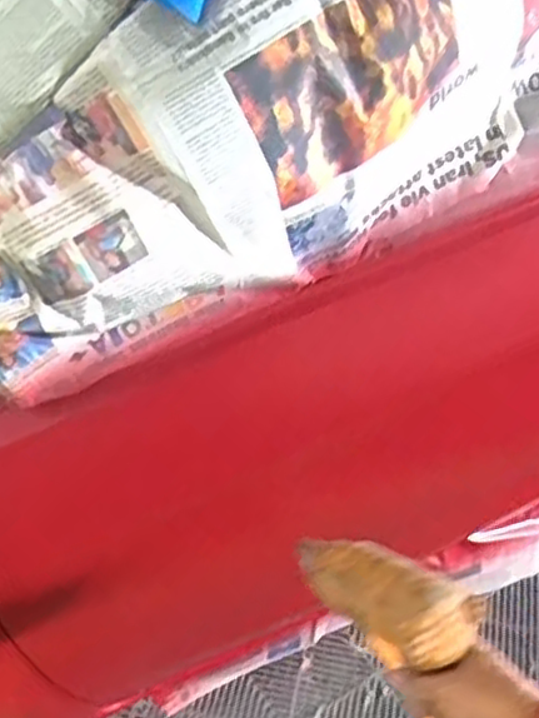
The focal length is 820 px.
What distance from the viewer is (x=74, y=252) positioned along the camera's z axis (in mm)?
618

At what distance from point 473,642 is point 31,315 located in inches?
16.85

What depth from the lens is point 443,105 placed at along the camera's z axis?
2.390 feet

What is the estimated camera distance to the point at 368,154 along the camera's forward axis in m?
0.695

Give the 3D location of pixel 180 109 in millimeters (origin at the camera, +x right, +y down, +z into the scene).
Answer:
(-65, -182, 612)

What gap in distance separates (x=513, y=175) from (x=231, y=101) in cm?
33.7

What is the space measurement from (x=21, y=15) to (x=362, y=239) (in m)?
0.344

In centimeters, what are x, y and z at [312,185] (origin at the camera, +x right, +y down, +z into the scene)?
(3.6, -14.3, 69.0)

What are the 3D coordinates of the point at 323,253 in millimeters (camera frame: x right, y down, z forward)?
(50, -97, 769)

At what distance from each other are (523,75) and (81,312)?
0.470 m

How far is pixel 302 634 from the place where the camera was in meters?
1.394

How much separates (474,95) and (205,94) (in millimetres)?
267

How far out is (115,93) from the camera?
0.614m

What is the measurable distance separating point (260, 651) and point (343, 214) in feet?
2.844

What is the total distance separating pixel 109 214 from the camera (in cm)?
62.6

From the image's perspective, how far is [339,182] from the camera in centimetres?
70.4

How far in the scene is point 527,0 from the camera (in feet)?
2.302

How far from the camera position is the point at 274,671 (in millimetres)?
1510
